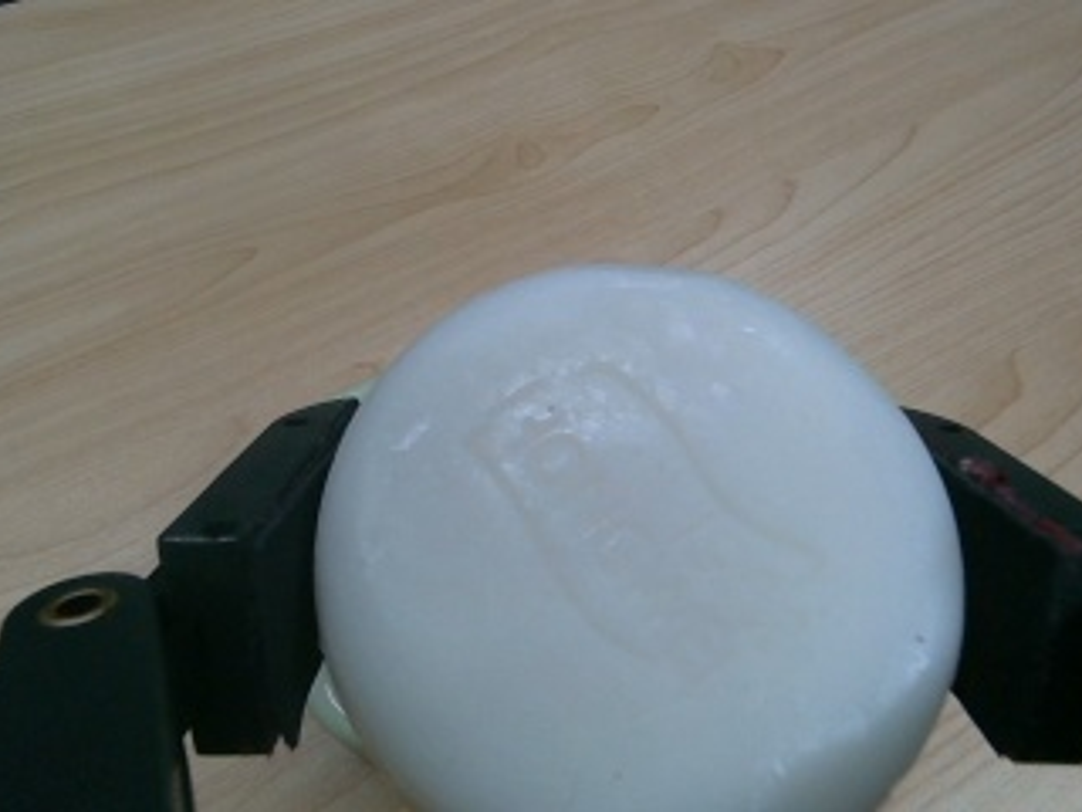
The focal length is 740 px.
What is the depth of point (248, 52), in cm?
29.5
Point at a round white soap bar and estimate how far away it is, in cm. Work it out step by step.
Location: (640, 553)
Edges: (319, 539), (955, 539)
Apparent size = 955 - 319 = 636 px
True size ≈ 6.3 cm
Depth = focal length * true size / apparent size = 740 * 6.3 / 636 = 7.3 cm
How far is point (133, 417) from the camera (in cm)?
21.6
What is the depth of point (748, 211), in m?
0.265
